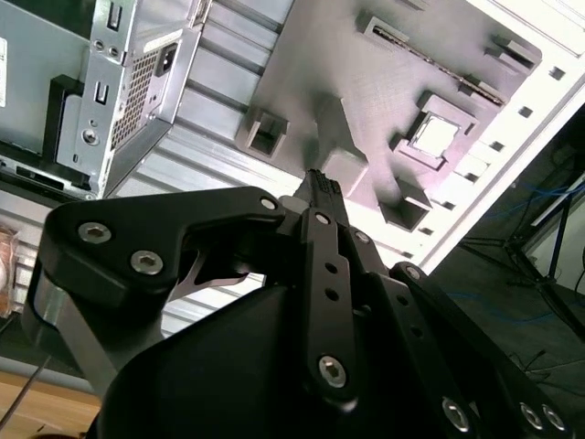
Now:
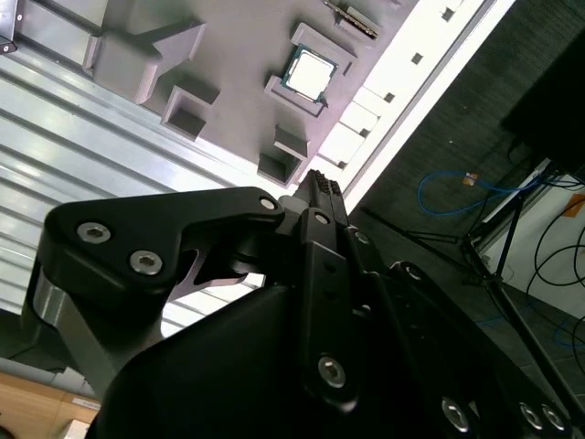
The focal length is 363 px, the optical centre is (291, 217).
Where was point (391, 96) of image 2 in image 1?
[500, 145]
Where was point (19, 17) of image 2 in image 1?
[179, 105]
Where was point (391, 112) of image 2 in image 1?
[500, 160]
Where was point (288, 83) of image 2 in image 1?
[415, 144]
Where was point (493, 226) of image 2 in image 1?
[538, 227]
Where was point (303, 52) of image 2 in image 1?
[432, 118]
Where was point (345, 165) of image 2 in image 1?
[452, 206]
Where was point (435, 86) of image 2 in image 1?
[543, 135]
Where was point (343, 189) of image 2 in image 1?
[449, 227]
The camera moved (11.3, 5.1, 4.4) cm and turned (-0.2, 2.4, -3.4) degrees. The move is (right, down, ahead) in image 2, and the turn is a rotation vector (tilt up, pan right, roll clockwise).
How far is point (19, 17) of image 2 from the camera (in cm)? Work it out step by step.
Match in image 1: (179, 105)
Lens distortion: small
Corrected for the turn = (179, 105) rotated by (0.2, -2.4, 3.4) degrees = (169, 95)
Shift in x = 169 - 19 = 150 px
Pixels from centre = 169 - 291 = -122 px
Depth = (focal length * move right - pixels from centre * move ahead) / shift = (363 * 11.3 - (-122) * 4.4) / 150 = (4101.9 - (-536.8)) / 150 = 4638.7 / 150 = 30.9 cm
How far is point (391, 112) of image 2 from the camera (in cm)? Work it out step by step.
Match in image 1: (500, 160)
Lens distortion: small
Corrected for the turn = (500, 160) rotated by (0.2, -2.4, 3.4) degrees = (483, 172)
Shift in x = 483 - 391 = 92 px
Pixels from centre = 483 - 291 = 192 px
Depth = (focal length * move right - pixels from centre * move ahead) / shift = (363 * 11.3 - 192 * 4.4) / 92 = (4101.9 - 844.8) / 92 = 3257.1 / 92 = 35.4 cm
